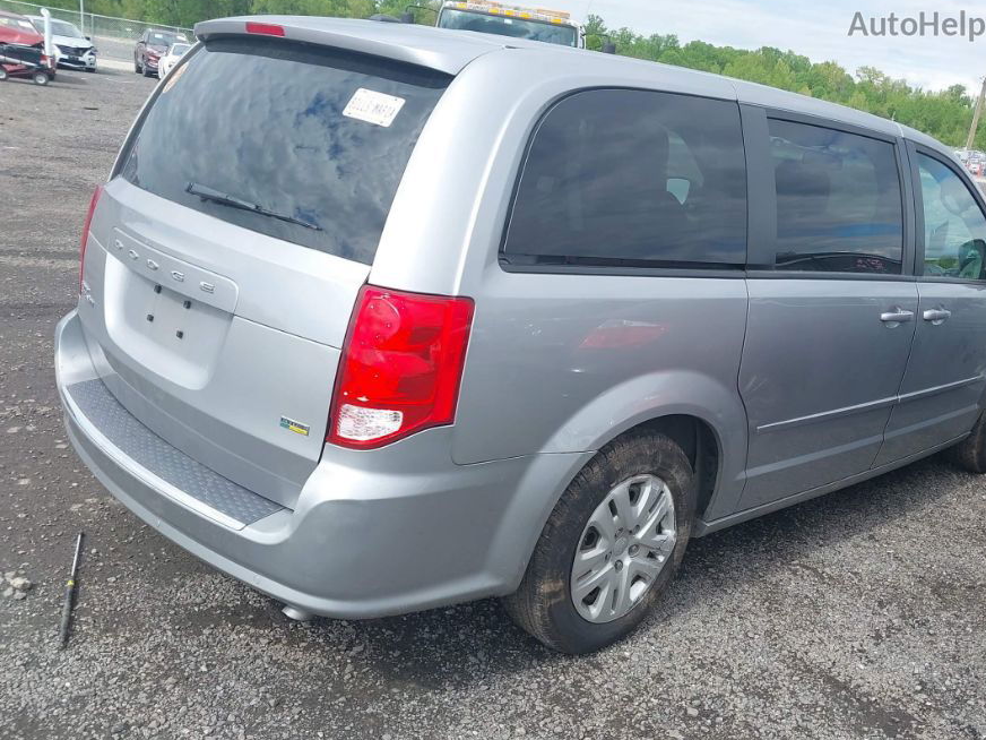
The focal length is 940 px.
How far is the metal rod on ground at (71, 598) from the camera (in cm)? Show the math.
Edges: (81, 532), (61, 649)
Physical span: about 38.0 cm
Apparent span = sqrt((81 - 61)^2 + (649 - 532)^2) = 119 px
Depth = focal length * physical span / apparent span = 940 * 38.0 / 119 = 300.2 cm
